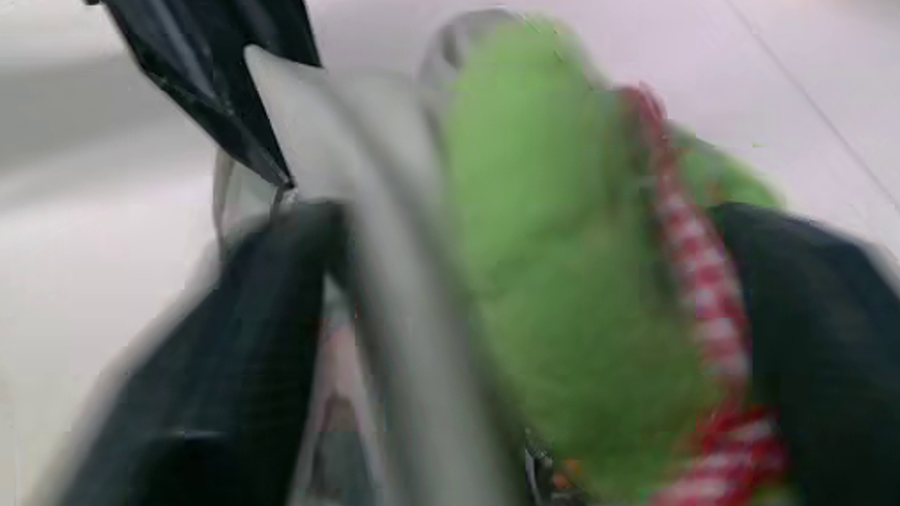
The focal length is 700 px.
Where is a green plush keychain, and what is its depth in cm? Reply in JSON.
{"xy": [588, 339], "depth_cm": 8.2}
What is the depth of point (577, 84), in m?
0.10
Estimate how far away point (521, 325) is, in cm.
8.3
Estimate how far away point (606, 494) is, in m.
0.08
